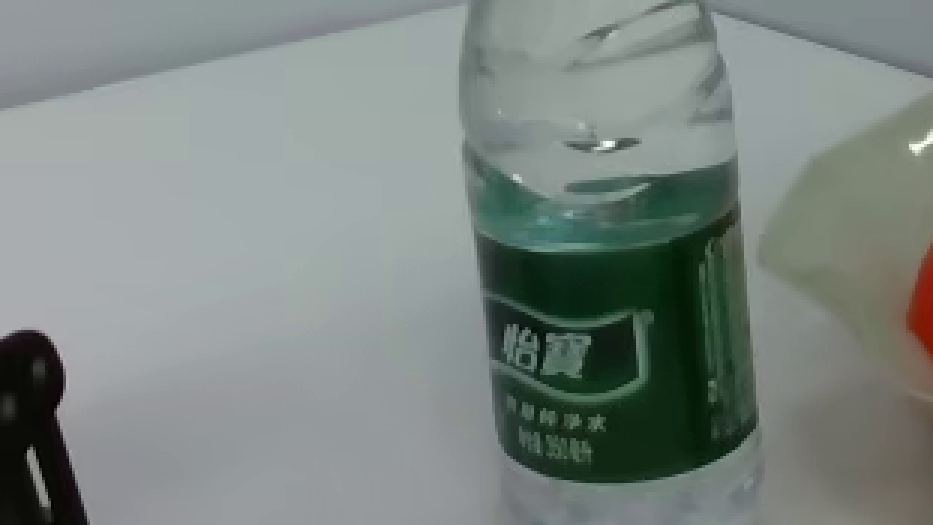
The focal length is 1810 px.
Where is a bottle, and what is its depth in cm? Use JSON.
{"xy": [601, 139], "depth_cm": 37.6}
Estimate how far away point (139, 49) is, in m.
0.88
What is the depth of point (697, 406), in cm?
39.3
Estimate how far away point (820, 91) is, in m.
0.73
